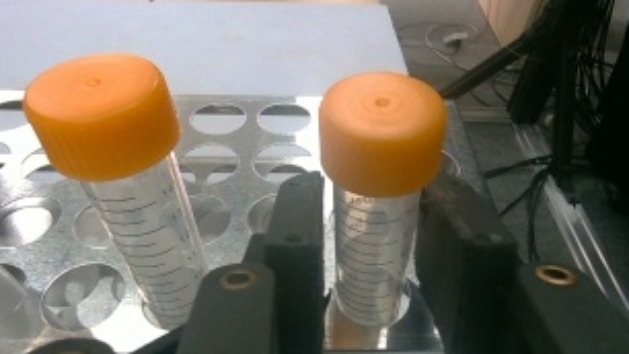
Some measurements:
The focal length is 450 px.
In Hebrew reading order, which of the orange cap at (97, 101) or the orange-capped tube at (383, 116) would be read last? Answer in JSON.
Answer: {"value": "the orange cap"}
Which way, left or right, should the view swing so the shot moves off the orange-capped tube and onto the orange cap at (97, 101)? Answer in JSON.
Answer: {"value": "left"}
